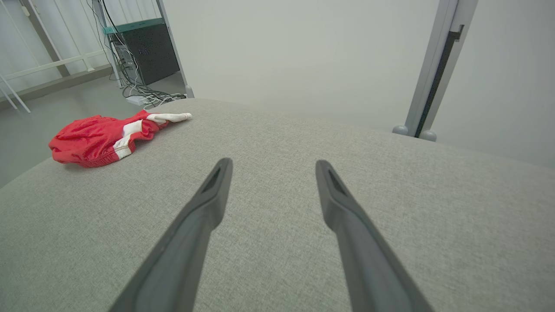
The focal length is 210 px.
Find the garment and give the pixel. (104, 139)
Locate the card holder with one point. No card holder visible.
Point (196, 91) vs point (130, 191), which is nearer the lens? Point (130, 191).
